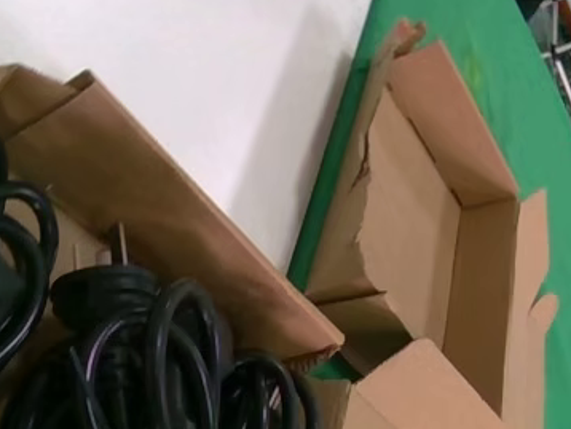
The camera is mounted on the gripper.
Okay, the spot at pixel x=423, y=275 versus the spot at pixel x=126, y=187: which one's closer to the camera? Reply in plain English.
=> The spot at pixel x=126, y=187 is nearer.
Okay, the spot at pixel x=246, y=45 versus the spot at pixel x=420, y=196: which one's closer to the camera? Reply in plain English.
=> The spot at pixel x=246, y=45 is nearer.
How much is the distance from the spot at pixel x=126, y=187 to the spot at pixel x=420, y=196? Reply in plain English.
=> Looks like 343 mm.
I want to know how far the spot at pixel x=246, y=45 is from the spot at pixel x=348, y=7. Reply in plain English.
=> 160 mm
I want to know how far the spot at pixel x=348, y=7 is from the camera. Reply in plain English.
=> About 521 mm from the camera.
